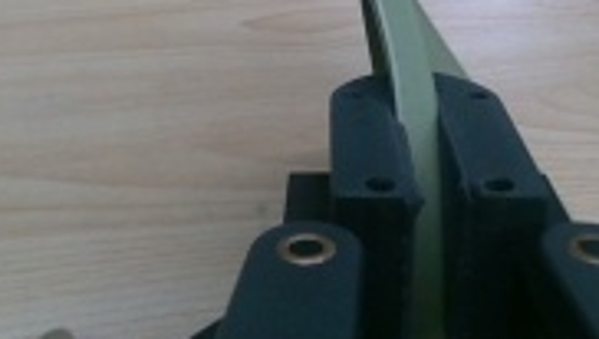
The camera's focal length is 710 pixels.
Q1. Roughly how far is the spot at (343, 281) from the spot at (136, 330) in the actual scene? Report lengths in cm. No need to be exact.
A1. Approximately 14cm.

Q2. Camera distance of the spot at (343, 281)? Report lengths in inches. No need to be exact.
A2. 3in, roughly.

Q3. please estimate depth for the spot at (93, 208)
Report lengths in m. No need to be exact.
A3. Maybe 0.22m.

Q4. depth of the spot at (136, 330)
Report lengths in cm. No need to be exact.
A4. It's roughly 20cm from the lens.

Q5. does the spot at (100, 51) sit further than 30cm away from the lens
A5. Nope.

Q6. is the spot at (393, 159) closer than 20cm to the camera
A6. Yep.

